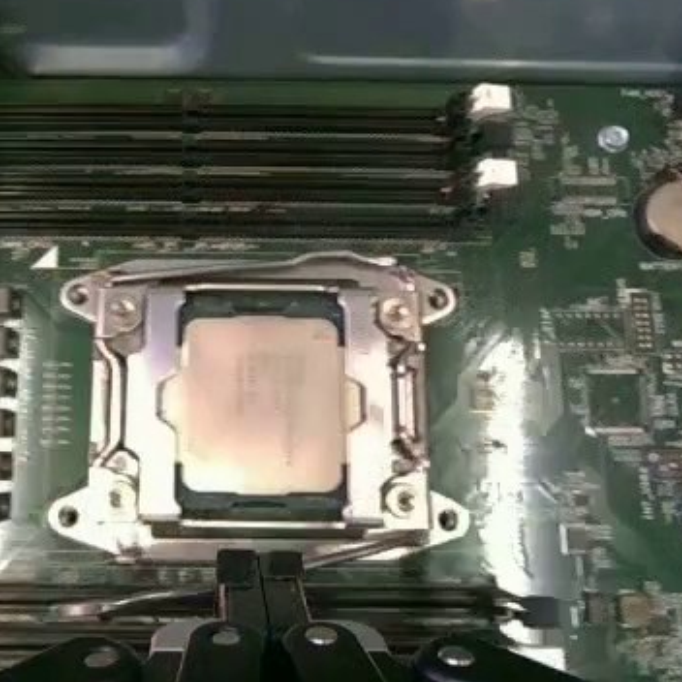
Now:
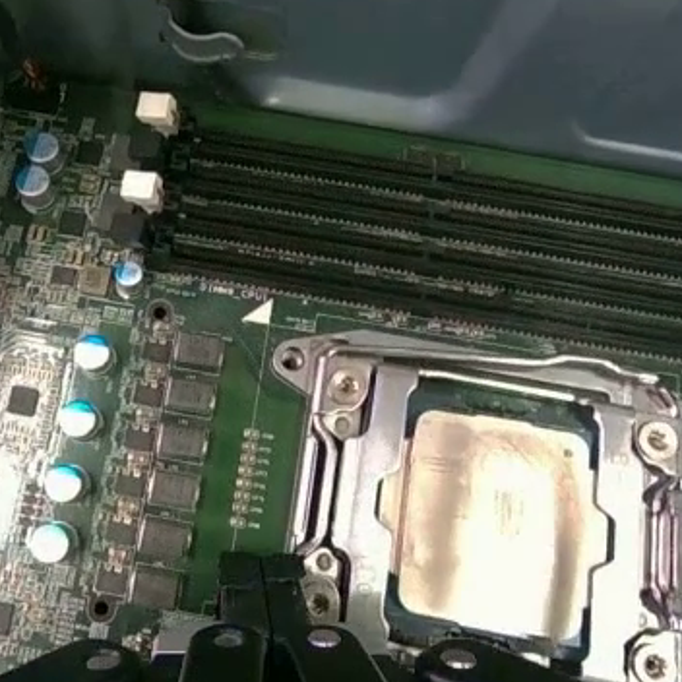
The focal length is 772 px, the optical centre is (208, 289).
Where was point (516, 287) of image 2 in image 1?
[269, 200]
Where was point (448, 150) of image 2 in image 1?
[200, 87]
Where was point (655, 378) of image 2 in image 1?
[394, 260]
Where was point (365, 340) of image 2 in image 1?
[140, 267]
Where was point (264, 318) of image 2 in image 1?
[52, 263]
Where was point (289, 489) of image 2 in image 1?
[87, 406]
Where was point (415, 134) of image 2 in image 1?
[169, 78]
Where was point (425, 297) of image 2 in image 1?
[190, 222]
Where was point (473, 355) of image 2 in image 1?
[236, 265]
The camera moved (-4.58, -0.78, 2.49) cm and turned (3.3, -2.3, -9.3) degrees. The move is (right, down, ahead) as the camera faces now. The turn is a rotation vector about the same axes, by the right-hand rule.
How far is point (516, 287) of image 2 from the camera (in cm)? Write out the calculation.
Same point in image 1: (269, 200)
Lens distortion: small
Without the rotation = (269, 200) rotated by (-3.3, 2.3, 9.3) degrees = (310, 258)
Parallax in x = 310 - 516 = -206 px
Pixels from centre = 310 - 208 = 102 px
Depth = (focal length * move right - pixels from centre * move ahead) / parallax = (772 * (-4.58) - 102 * 2.49) / (-206) = (-3535.76 - 253.98) / (-206) = -3789.74 / (-206) = 18.4 cm
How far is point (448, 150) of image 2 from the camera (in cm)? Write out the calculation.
Same point in image 1: (200, 87)
Lens distortion: small
Without the rotation = (200, 87) rotated by (-3.3, 2.3, 9.3) degrees = (260, 137)
Parallax in x = 260 - 448 = -188 px
Pixels from centre = 260 - 208 = 52 px
Depth = (focal length * move right - pixels from centre * move ahead) / parallax = (772 * (-4.58) - 52 * 2.49) / (-188) = (-3535.76 - 129.48) / (-188) = -3665.24 / (-188) = 19.5 cm
